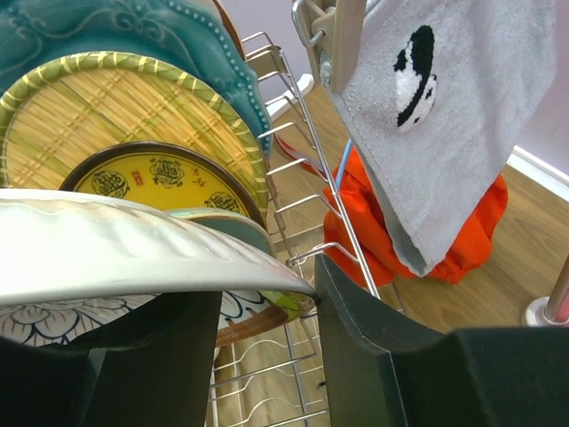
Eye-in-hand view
| point (350, 15) z distance from camera (metres) | 0.146 |
| closer one (point (540, 151), point (518, 56)) | point (518, 56) |
| depth of point (218, 271) (metres) | 0.091 |
| point (390, 200) depth estimate (metres) | 0.253 |
| point (435, 100) camera depth (metres) | 0.260 |
| point (96, 25) depth from viewpoint (metres) | 0.217 |
